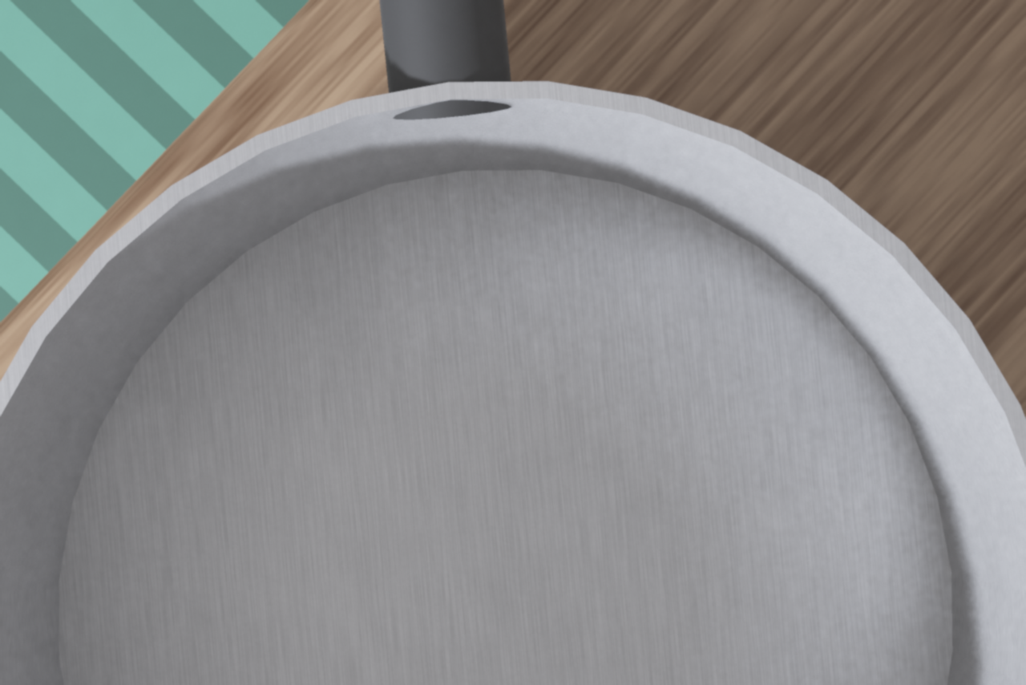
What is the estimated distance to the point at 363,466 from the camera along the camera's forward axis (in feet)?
2.145

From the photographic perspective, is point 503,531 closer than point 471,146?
No

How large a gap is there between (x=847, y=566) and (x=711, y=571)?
1.13 inches

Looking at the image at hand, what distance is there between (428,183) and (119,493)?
9.2 cm

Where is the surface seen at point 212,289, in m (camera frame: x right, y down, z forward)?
(-0.063, -0.011, 0.655)

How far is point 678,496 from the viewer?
65.4cm

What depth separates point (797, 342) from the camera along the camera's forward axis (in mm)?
655

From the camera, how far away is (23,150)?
160.6 cm

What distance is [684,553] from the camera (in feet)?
2.143

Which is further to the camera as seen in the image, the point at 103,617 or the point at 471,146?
the point at 103,617

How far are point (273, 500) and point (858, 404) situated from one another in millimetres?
125

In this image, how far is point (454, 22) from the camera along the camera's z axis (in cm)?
54.4

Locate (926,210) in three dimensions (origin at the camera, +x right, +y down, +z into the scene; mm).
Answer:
(88, -28, 659)

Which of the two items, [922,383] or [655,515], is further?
[655,515]

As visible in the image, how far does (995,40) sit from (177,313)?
0.182m

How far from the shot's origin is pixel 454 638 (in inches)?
25.70

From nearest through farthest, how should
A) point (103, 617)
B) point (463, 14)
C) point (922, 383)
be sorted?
point (463, 14) → point (922, 383) → point (103, 617)

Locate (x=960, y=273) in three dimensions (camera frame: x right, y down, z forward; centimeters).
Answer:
(9.5, -1.5, 65.9)

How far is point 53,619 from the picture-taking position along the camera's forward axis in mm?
646

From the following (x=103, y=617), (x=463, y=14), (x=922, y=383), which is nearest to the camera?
(x=463, y=14)

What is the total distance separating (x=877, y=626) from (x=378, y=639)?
10.5cm

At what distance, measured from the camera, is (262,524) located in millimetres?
654

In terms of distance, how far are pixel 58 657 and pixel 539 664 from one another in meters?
0.101
